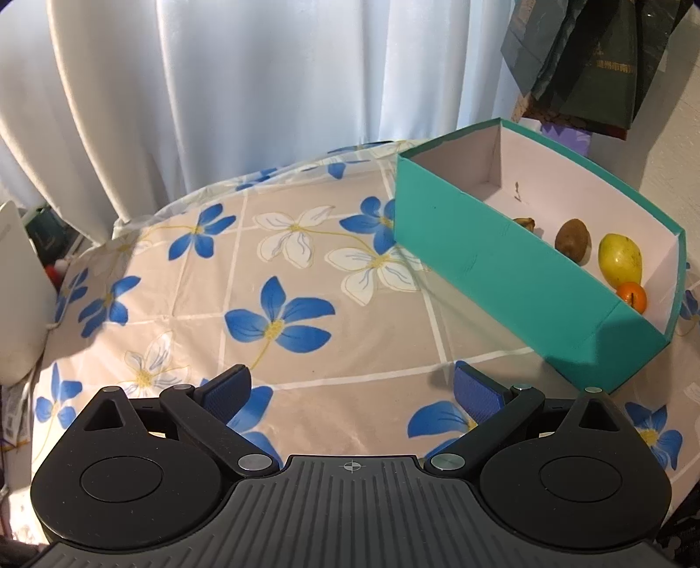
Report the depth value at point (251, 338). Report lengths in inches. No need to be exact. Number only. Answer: 12
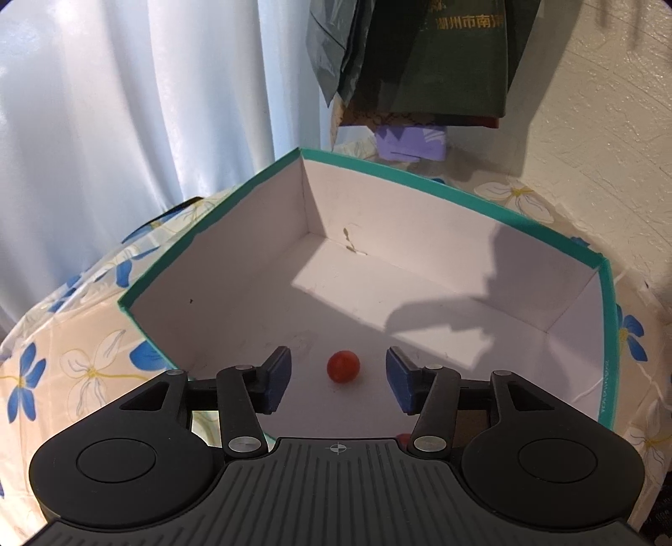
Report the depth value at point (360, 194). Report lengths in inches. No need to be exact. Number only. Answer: 11
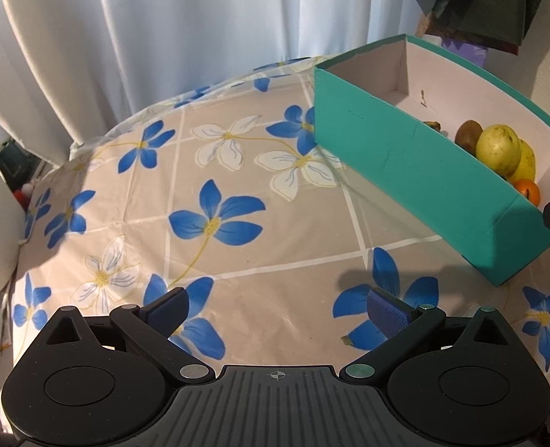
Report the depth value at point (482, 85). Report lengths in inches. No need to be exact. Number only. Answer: 11
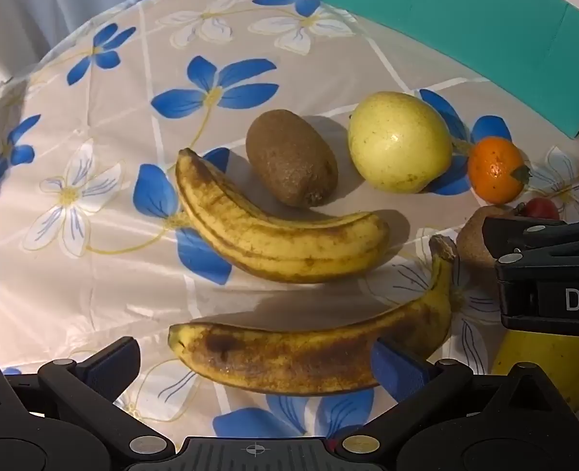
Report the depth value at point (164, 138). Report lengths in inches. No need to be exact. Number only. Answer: 10
